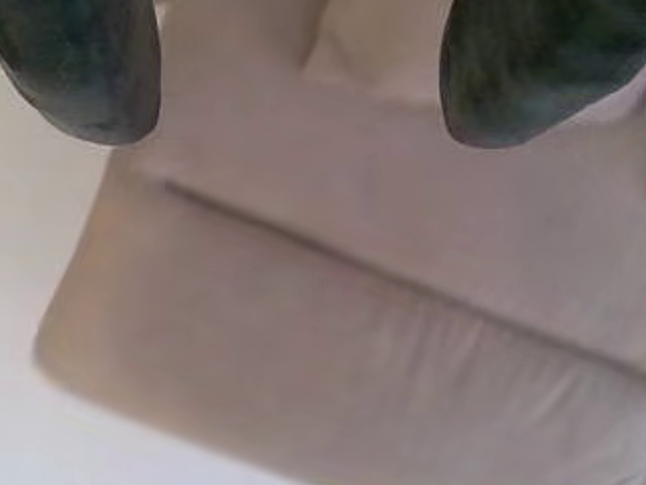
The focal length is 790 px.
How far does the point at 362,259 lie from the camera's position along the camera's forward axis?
0.73m

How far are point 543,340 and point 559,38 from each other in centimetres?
72.9

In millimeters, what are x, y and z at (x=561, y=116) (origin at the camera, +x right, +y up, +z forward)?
(26, 14, 92)

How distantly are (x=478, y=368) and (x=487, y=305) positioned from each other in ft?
0.19

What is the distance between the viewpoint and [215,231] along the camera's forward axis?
0.71m

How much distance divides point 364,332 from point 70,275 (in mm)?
271

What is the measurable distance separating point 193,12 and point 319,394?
35.4cm

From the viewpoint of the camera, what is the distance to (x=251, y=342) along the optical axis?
71.2 centimetres

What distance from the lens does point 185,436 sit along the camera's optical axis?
73.6 centimetres

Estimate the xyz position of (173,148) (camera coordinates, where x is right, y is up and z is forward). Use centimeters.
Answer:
(-13.1, 8.3, 69.2)

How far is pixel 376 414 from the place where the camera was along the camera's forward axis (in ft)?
2.42

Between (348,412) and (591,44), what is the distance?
2.235 feet

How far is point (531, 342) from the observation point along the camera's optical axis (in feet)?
2.52

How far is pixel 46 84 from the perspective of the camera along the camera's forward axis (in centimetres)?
7.6

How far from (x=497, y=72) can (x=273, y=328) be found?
63.8 centimetres

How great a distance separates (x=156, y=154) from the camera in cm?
69.4

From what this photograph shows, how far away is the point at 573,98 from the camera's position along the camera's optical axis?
8.6cm

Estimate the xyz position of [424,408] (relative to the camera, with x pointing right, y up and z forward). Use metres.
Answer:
(0.091, -0.150, 0.748)
